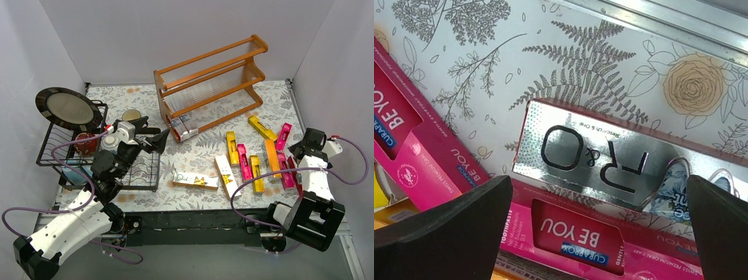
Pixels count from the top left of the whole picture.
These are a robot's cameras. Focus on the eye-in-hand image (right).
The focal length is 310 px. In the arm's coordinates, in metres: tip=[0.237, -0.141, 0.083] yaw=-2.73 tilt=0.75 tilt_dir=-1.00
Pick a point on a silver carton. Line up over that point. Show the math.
Silver carton: at (608, 159)
Spot straight below the gripper: (607, 168)
Error right in the image ~ 0.001 m
Error up in the image ~ 0.005 m
Image right, in the arm's axes = (cos(yaw), sin(yaw)) = (cos(-2.73), sin(-2.73)) = (-0.916, -0.400)
Image up, in the arm's axes = (-sin(yaw), cos(yaw)) = (0.400, -0.916)
Move = error right * image right + error up * image up = 0.001 * (-0.916, -0.400) + 0.005 * (0.400, -0.916) = (0.001, -0.005) m
New position = tip + move = (0.237, -0.141) + (0.001, -0.005) = (0.238, -0.146) m
Length of the move = sqrt(0.001**2 + (-0.005)**2) = 0.005 m
Lined up before moving (within 0.02 m)? 0.005 < 0.02, so yes
